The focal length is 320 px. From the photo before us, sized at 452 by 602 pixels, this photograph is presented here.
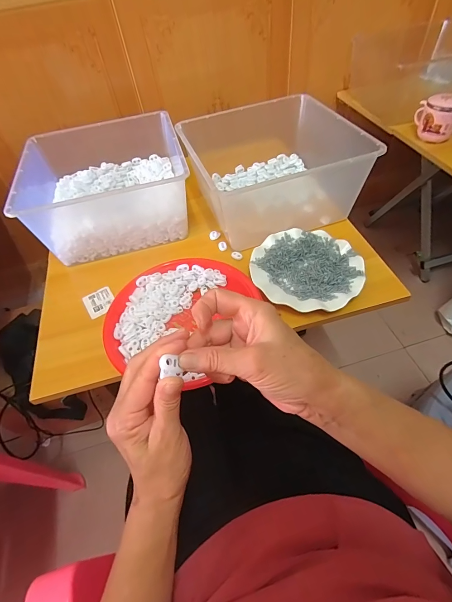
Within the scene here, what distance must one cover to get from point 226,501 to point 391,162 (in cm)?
112.2

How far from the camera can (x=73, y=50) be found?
73.8 centimetres

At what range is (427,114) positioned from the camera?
0.718 metres

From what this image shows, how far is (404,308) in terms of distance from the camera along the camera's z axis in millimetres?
1056

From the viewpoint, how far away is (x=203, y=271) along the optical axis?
553 mm

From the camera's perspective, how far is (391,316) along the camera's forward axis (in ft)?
3.366

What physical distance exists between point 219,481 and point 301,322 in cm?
25.5

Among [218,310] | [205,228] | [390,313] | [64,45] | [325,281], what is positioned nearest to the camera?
[218,310]

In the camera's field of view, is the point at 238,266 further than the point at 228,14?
No

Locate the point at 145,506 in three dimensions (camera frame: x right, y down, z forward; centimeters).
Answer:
(-6.5, 16.6, 25.6)

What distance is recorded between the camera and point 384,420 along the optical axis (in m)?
0.251

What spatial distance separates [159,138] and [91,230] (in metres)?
0.287

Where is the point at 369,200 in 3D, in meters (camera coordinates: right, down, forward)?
(0.555, -0.387, 1.225)

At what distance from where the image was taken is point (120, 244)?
1.961ft

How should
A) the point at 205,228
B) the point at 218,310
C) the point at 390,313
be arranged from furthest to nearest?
1. the point at 390,313
2. the point at 205,228
3. the point at 218,310

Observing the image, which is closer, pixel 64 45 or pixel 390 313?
pixel 64 45

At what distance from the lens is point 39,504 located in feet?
2.660

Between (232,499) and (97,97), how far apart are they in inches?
37.51

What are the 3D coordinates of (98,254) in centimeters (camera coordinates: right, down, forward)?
(-24.2, -8.9, 60.4)

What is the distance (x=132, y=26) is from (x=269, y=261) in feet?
2.178

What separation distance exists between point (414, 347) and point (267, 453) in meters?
0.724

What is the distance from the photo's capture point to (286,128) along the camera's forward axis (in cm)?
71.9
